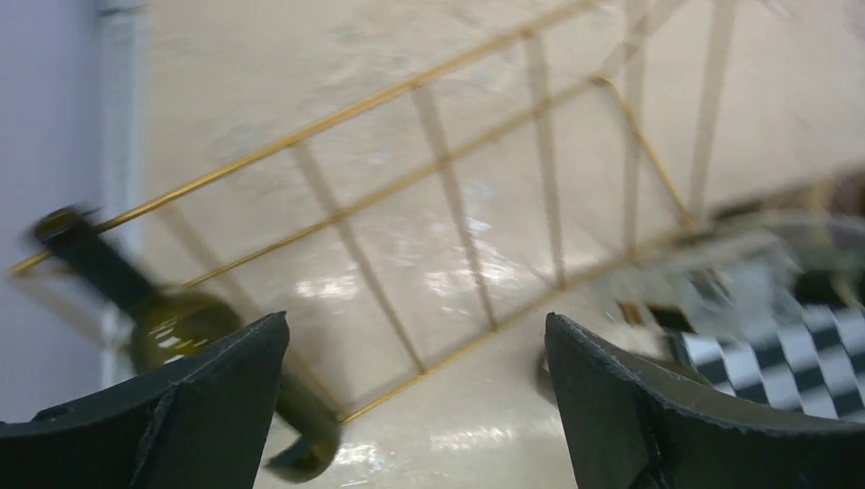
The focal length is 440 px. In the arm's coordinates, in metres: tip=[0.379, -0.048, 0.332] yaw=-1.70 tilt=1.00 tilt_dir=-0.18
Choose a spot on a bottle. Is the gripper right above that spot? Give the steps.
Bottle: pixel (182, 318)
Spot straight below the gripper: (400, 317)
Gap right in the picture ≈ -0.138 m
Gap up in the picture ≈ -0.002 m
Picture right, in the arm's axes = (cos(yaw), sin(yaw)) = (cos(-1.70), sin(-1.70)) = (-0.129, -0.992)
Picture up, in the arm's axes = (-sin(yaw), cos(yaw)) = (0.992, -0.129)
Move = gap right · picture right + gap up · picture up = -0.138 · (-0.129, -0.992) + (-0.002) · (0.992, -0.129) = (0.016, 0.137) m
Goal = tip + move = (0.379, -0.048) + (0.016, 0.137) = (0.395, 0.089) m
Length of the move = √(0.016² + 0.137²) = 0.138 m
Lined up (within 0.02 m)? 0.138 ≥ 0.02, so no
